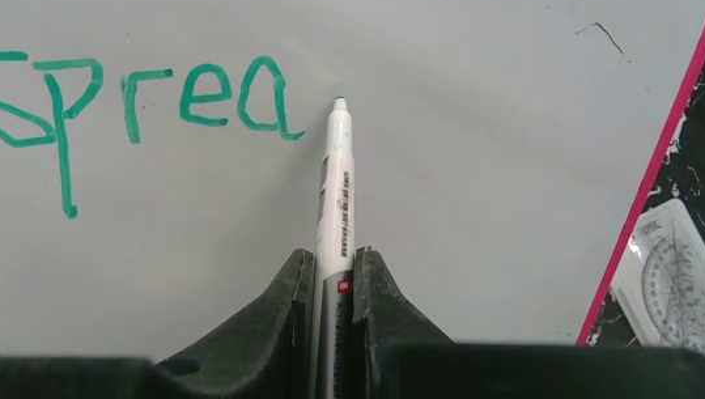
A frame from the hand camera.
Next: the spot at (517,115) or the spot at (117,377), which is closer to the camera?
spot at (117,377)
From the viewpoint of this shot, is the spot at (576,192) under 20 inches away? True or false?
True.
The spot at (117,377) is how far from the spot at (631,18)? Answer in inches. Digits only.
8.2
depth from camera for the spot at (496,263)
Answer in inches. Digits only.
10.1
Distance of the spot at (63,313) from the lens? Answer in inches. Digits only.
9.0
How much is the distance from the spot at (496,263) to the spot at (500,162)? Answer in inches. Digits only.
2.2
